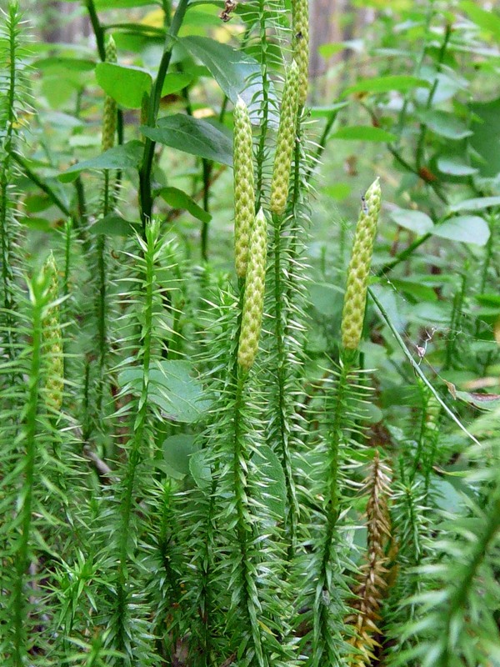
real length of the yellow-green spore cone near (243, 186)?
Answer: 0.031 meters.
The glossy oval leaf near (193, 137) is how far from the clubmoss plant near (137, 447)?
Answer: 0.085 meters.
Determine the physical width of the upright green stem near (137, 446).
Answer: 0.002 meters.
